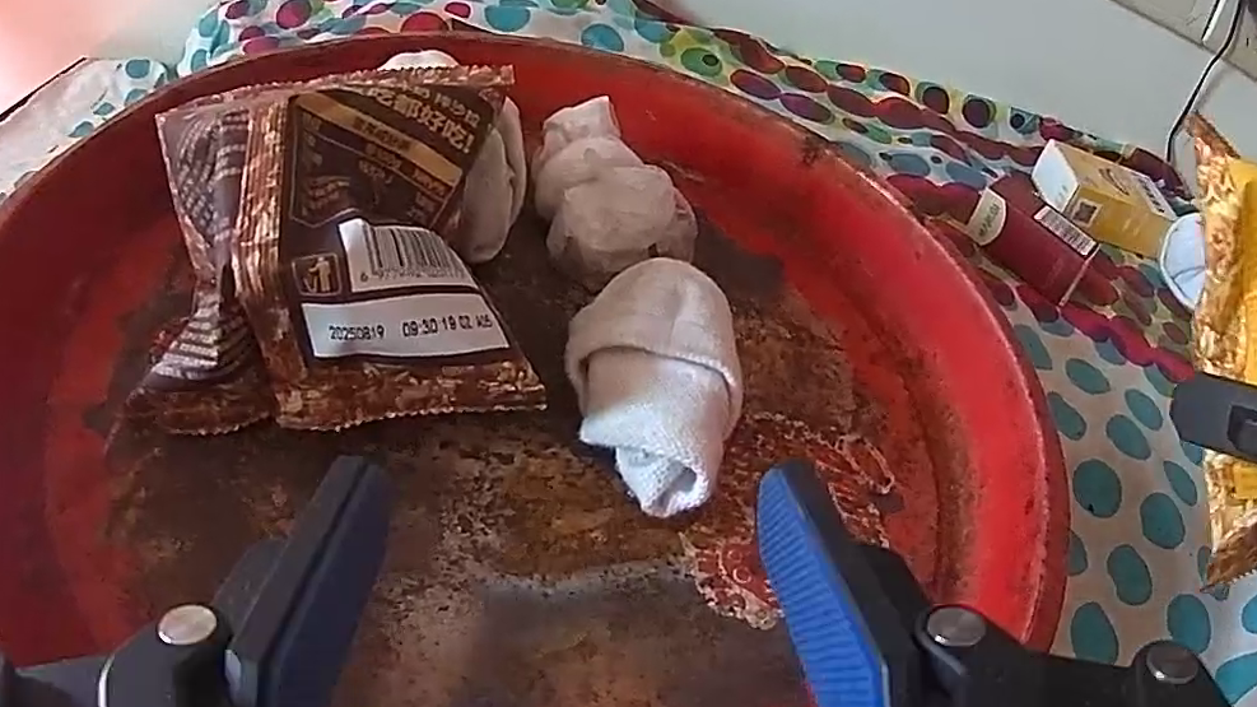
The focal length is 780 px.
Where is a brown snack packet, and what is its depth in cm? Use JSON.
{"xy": [375, 321], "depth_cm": 17.5}
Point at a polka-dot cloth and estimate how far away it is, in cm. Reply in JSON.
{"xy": [1109, 367], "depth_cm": 29.3}
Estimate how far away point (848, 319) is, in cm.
28.3
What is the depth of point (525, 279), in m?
0.271
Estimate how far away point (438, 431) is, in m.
0.214
